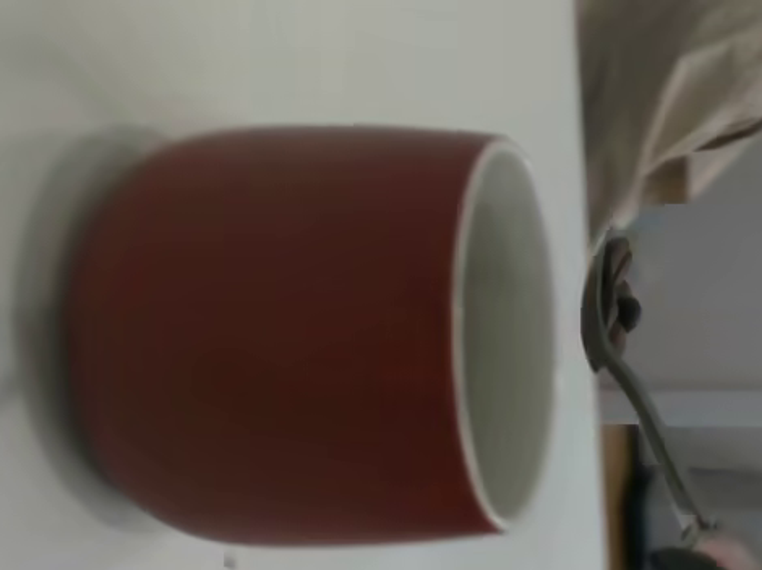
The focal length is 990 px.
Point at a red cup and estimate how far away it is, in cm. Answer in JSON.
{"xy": [289, 337], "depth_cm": 18.7}
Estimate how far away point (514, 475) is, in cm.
23.3
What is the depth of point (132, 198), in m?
0.21
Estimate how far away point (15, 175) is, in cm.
20.6
